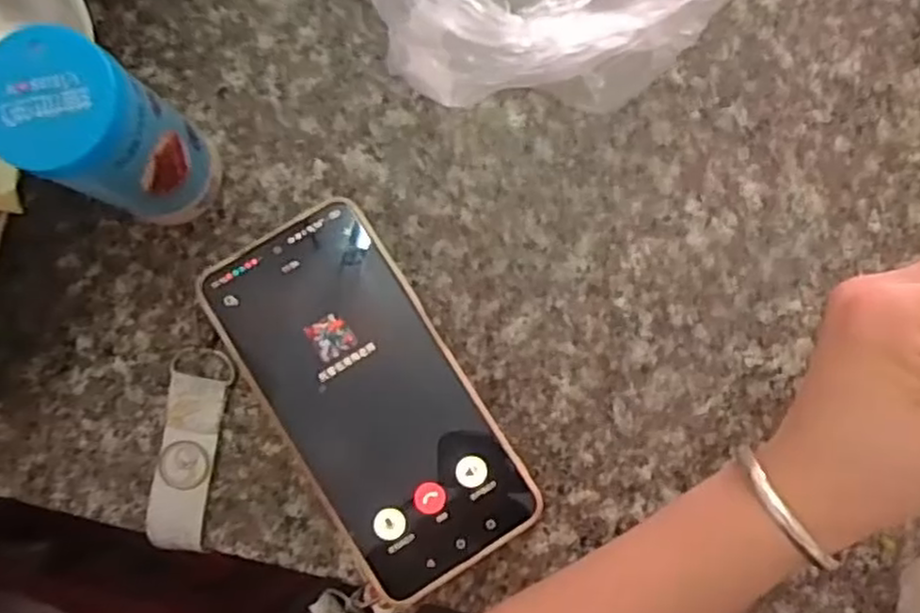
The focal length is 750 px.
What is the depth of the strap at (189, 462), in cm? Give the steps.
Opposite edges: (204, 347), (170, 550)
Real size ≈ 9.2 cm
Size in the image = √((204 − 170)² + (550 − 347)²) = 206 px
Distance = focal length × real size / size in the image = 750 × 9.2 / 206 = 33.5 cm
